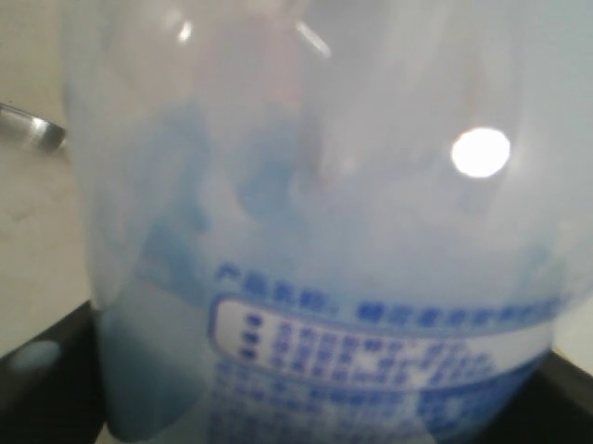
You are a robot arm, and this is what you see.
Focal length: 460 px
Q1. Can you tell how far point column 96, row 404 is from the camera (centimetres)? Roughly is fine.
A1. 7

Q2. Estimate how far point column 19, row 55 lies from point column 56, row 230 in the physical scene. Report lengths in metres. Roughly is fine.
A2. 0.14

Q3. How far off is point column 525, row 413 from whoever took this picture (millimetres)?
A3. 64

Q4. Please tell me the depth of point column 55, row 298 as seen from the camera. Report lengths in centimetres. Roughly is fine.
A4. 18

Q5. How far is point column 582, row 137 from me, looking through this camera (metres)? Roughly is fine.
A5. 0.26

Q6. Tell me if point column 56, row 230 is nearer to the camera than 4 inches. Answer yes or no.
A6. no

